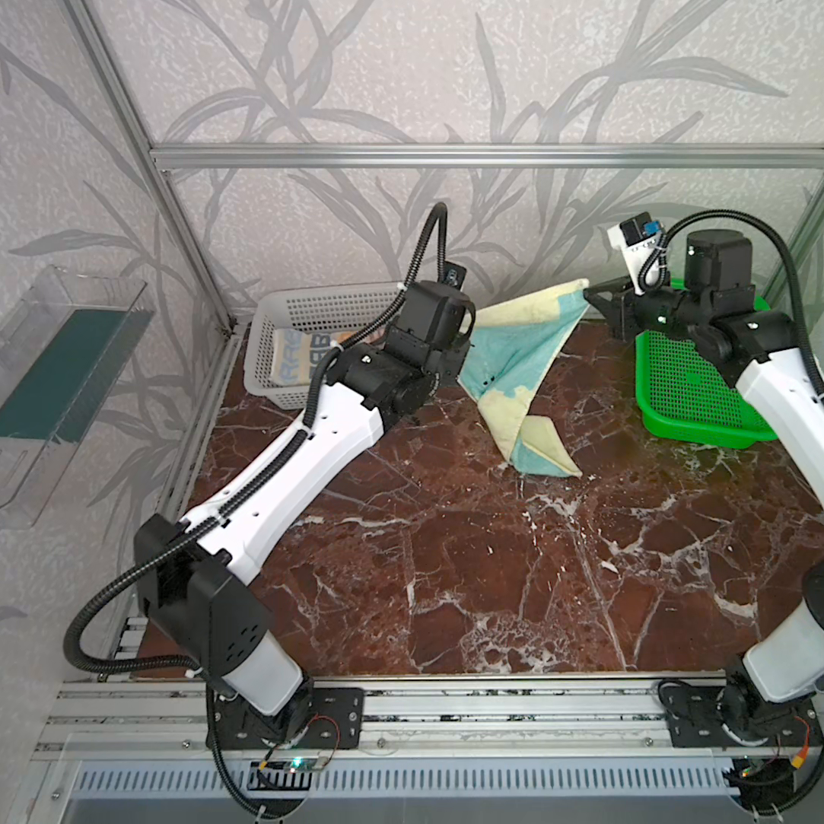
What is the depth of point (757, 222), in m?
0.632
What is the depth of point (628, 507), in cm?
95.9
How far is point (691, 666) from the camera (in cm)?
80.1
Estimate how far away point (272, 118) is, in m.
0.938
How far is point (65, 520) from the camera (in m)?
0.786
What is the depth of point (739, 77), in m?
0.892
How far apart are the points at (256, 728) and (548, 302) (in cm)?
66.1
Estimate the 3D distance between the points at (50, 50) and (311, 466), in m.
0.734
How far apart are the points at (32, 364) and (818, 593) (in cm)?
92.9
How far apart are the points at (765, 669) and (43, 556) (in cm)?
92.1
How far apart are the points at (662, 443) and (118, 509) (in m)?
0.940
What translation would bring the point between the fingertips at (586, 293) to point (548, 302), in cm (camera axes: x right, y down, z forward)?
-5.2, 1.3, 0.0
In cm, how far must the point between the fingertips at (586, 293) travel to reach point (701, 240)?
20.6
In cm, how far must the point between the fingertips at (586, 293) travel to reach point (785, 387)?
31.9
